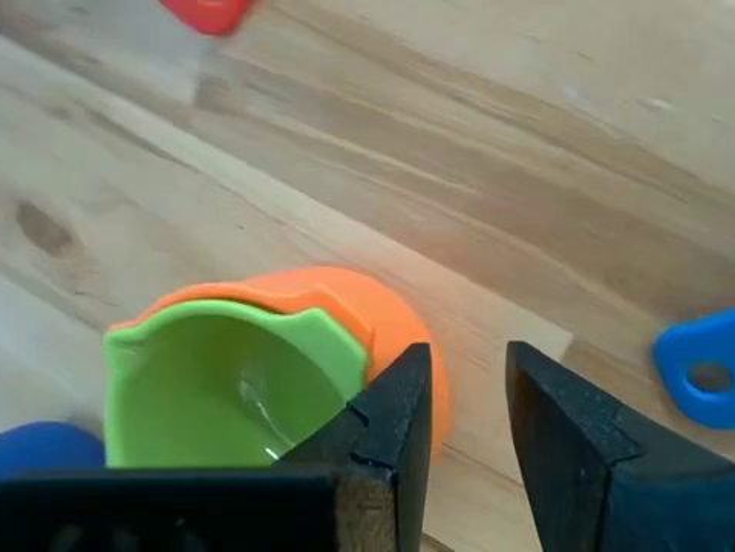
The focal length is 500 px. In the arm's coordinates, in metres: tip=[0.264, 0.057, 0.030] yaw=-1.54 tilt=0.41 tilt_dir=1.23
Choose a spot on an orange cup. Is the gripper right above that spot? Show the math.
Orange cup: pixel (394, 331)
Spot straight below the gripper: (516, 312)
Offset right in the picture ≈ -0.026 m
Offset up in the picture ≈ -0.001 m
Picture right, in the arm's axes = (cos(yaw), sin(yaw)) = (cos(-1.54), sin(-1.54)) = (0.031, -1.000)
Picture up, in the arm's axes = (-sin(yaw), cos(yaw)) = (1.000, 0.031)
Move = offset right × picture right + offset up × picture up = -0.026 × (0.031, -1.000) + (-0.001) × (1.000, 0.031) = (-0.002, 0.026) m
Target = tip + move = (0.264, 0.057) + (-0.002, 0.026) = (0.262, 0.083) m
Distance to move = √((-0.002)² + 0.026²) = 0.026 m
Lined up (within 0.02 m)? 0.026 ≥ 0.02, so no
